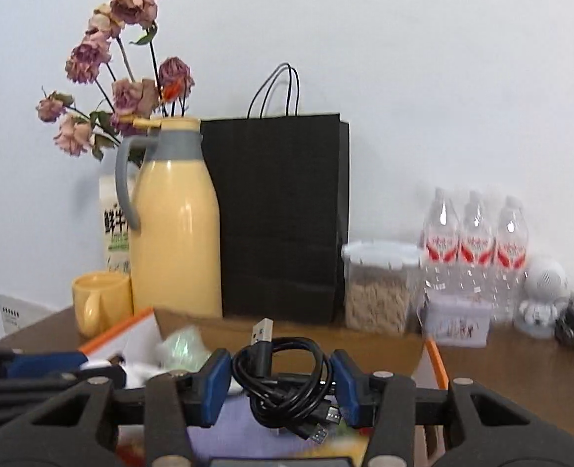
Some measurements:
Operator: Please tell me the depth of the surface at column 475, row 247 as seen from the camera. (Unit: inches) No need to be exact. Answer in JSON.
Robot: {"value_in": 22}
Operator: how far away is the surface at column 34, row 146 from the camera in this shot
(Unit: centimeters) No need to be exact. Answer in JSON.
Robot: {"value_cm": 89}
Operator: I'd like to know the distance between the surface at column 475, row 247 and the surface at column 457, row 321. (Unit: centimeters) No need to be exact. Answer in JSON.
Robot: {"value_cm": 14}
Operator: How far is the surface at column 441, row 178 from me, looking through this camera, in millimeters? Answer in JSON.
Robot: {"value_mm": 599}
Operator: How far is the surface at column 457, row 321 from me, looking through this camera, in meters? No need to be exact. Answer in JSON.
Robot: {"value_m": 0.49}
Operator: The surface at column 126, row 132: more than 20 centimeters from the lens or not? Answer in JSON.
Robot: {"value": true}
